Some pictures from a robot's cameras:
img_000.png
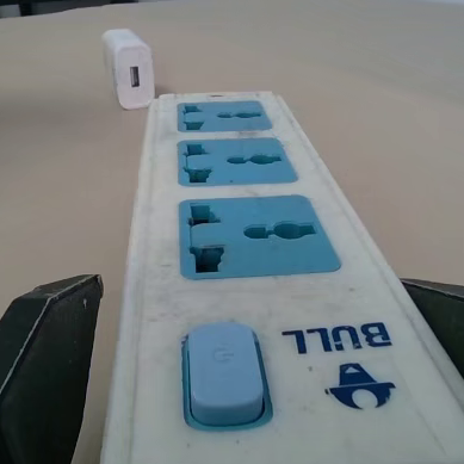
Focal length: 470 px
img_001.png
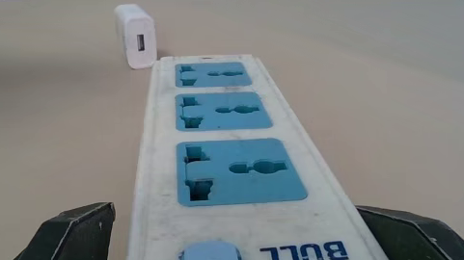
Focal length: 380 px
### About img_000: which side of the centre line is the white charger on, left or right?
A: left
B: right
A

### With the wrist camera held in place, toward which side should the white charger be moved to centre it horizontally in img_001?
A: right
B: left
A

